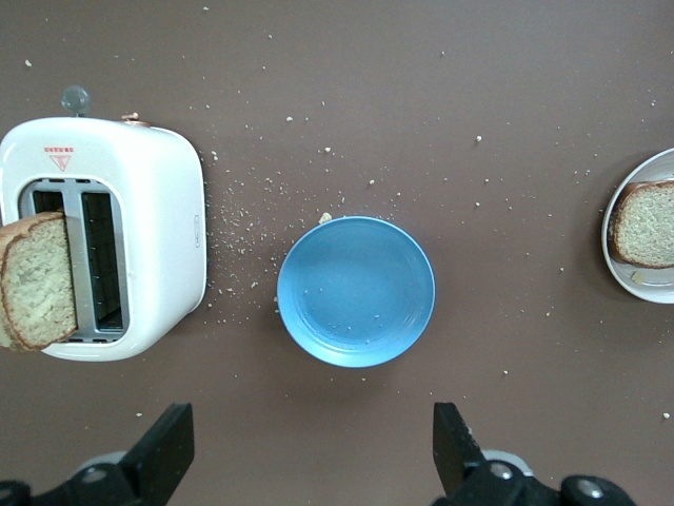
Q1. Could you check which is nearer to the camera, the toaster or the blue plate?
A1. the toaster

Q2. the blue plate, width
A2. approximately 0.198 m

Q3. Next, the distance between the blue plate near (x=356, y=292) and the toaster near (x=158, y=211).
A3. approximately 0.260 m

